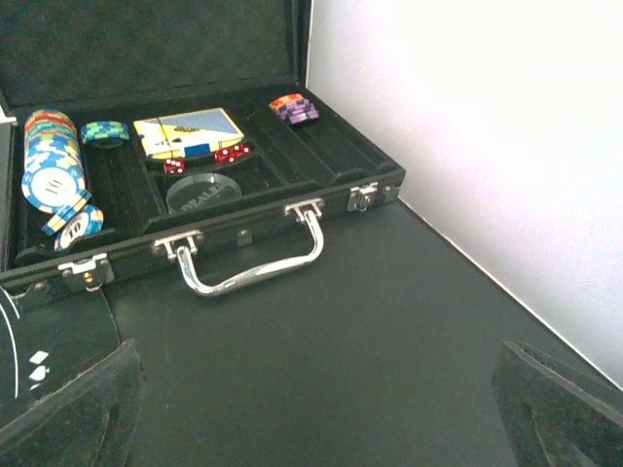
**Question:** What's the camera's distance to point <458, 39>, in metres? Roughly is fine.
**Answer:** Looks like 0.27 metres.

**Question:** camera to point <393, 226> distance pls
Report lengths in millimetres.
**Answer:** Estimated at 322 millimetres.

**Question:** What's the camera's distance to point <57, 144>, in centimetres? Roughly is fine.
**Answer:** Somewhere near 30 centimetres.

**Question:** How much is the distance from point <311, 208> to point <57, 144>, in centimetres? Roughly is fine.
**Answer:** 21 centimetres or so.

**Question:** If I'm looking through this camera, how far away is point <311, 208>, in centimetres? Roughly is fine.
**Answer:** Maybe 29 centimetres.

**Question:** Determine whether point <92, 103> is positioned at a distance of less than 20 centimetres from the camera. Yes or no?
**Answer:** No.

